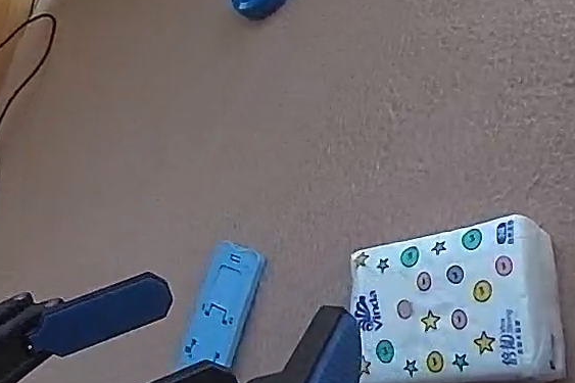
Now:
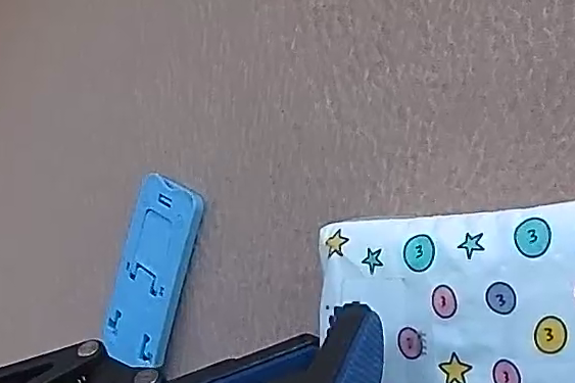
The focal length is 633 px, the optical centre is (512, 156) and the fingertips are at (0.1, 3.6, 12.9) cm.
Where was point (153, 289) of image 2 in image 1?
[223, 320]
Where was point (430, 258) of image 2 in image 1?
[416, 259]
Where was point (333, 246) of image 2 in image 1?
[359, 261]
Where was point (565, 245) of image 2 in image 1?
[489, 241]
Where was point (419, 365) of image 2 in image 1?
[409, 321]
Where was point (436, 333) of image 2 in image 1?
[419, 300]
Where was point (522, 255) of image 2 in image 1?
[466, 249]
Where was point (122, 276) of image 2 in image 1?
[197, 314]
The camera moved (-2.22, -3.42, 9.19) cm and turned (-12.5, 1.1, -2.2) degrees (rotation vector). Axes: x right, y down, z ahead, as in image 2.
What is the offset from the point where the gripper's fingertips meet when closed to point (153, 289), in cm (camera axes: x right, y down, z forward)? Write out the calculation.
Match in image 1: (223, 320)
Lens distortion: large, but it has little effect on this depth
Without the rotation = (223, 320) rotated by (12.5, -1.1, 2.2) degrees = (214, 168)
Shift in y = 168 - 289 = -121 px
Pixels from centre = 168 - 156 = 12 px
Depth = (focal length * move down - pixels from centre * move ahead) / shift = (633 * (-3.42) - 12 * 9.19) / (-121) = (-2164.86 - 110.28) / (-121) = -2275.14 / (-121) = 18.8 cm
Right of the camera ≈ -12.3 cm
Down from the camera ≈ 4.5 cm
Offset = (right, down, depth) - fingertips = (-12.3, 4.5, 18.8) - (0.1, 3.6, 12.9) = (-12.4, 0.9, 5.9) cm
Between the fingers? no
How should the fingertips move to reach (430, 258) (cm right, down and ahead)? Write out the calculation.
Match in image 1: (416, 259)
Lens distortion: small
Without the rotation = (416, 259) rotated by (12.5, -1.1, 2.2) degrees = (403, 116)
Shift in y = 116 - 258 = -142 px
Pixels from centre = 116 - 156 = -40 px
Depth = (focal length * move down - pixels from centre * move ahead) / shift = (633 * (-3.42) - (-40) * 9.19) / (-142) = (-2164.86 - (-367.6)) / (-142) = -1797.26 / (-142) = 12.7 cm
Right of the camera = (x - centre x) * depth / focal length = (430 - 512) * 12.7 / 633 = -1.6 cm
Down from the camera = (y - centre y) * depth / focal length = (258 - 156) * 12.7 / 633 = 2.0 cm
Offset = (right, down, depth) - fingertips = (-1.6, 2.0, 12.7) - (0.1, 3.6, 12.9) = (-1.7, -1.6, -0.2) cm
Between the fingers? maybe
